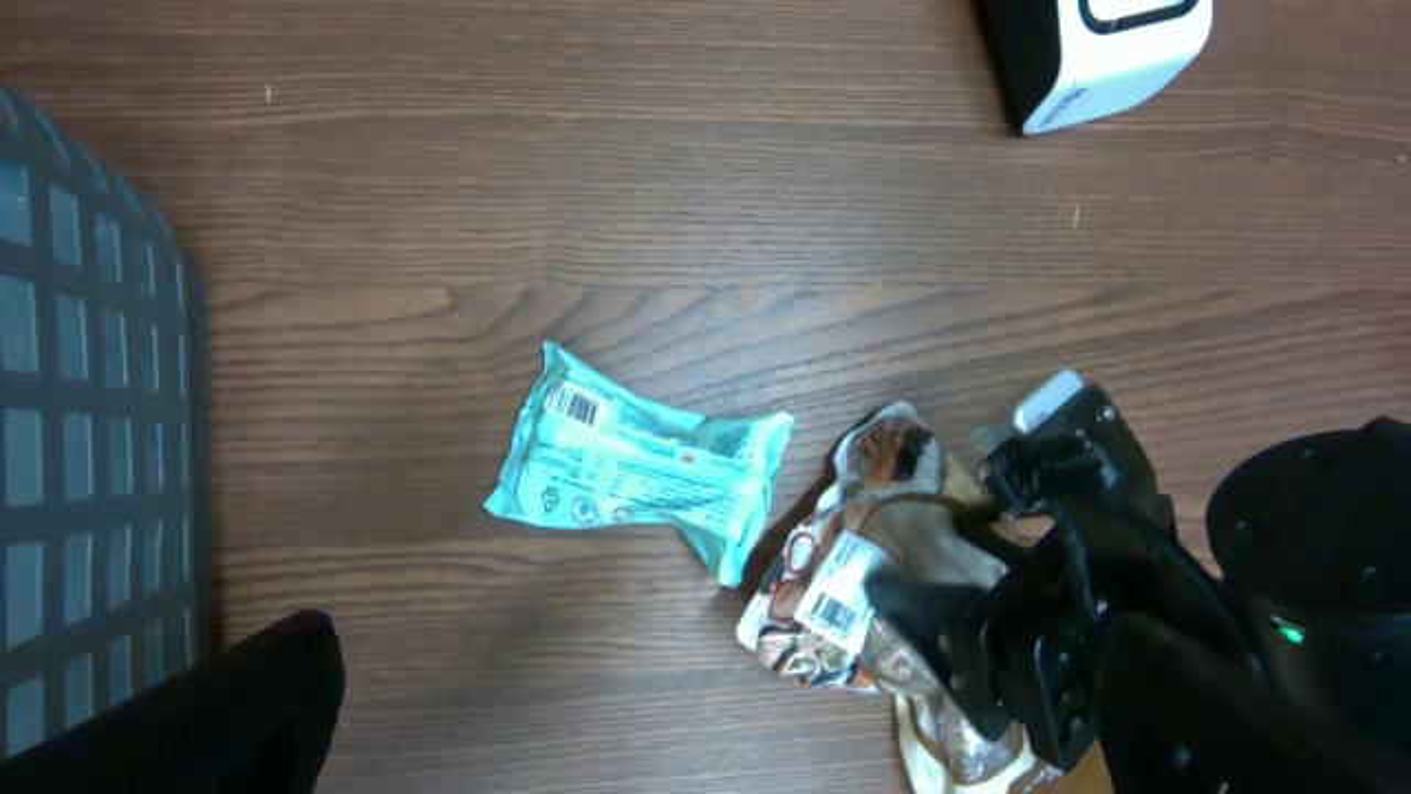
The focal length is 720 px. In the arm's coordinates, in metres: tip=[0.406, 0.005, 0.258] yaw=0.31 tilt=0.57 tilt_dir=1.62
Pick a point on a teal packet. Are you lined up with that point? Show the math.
Teal packet: pixel (620, 462)
Going straight down, the gripper lands at: (623, 522)
Error right in the image ~ -0.001 m
Error up in the image ~ 0.028 m
Image right, in the arm's axes = (cos(yaw), sin(yaw)) = (cos(0.31), sin(0.31)) = (0.952, 0.305)
Image up, in the arm's axes = (-sin(yaw), cos(yaw)) = (-0.305, 0.952)
Move = error right * image right + error up * image up = -0.001 * (0.952, 0.305) + 0.028 * (-0.305, 0.952) = (-0.009, 0.026) m
Target = tip + move = (0.406, 0.005) + (-0.009, 0.026) = (0.397, 0.031) m
Distance to move = sqrt((-0.009)**2 + 0.026**2) = 0.028 m
Lined up (within 0.02 m)? 0.028 >= 0.02, so no
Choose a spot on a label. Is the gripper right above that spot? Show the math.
Label: pixel (834, 614)
Going straight down, the gripper lands at: (623, 522)
Error right in the image ~ 0.100 m
Error up in the image ~ -0.044 m
Image right, in the arm's axes = (cos(yaw), sin(yaw)) = (cos(0.31), sin(0.31)) = (0.952, 0.305)
Image up, in the arm's axes = (-sin(yaw), cos(yaw)) = (-0.305, 0.952)
Move = error right * image right + error up * image up = 0.100 * (0.952, 0.305) + (-0.044) * (-0.305, 0.952) = (0.109, -0.011) m
Target = tip + move = (0.406, 0.005) + (0.109, -0.011) = (0.515, -0.006) m
Distance to move = sqrt(0.109**2 + (-0.011)**2) = 0.110 m
Lined up (within 0.02 m)? 0.110 >= 0.02, so no
